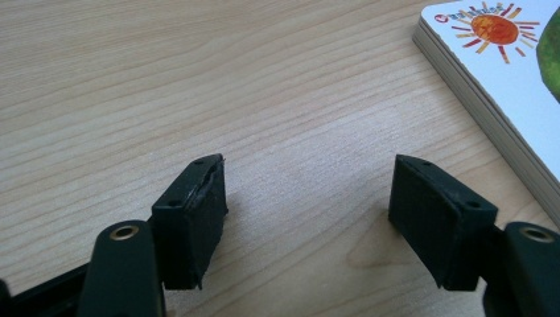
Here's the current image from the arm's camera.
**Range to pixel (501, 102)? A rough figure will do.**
12cm

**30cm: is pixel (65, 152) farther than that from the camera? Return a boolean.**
false

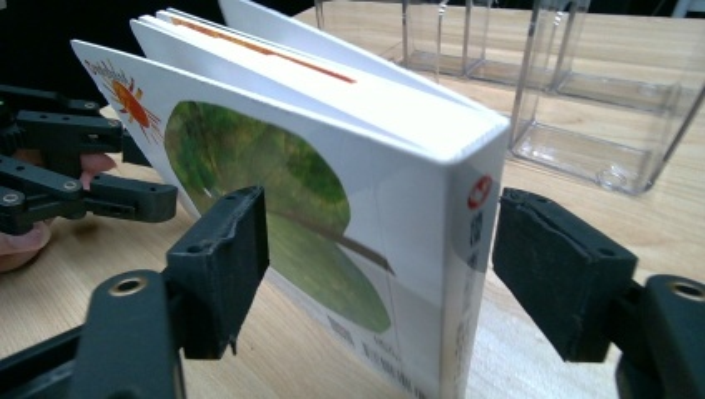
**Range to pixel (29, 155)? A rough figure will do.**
21cm

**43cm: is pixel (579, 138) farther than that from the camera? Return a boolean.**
false

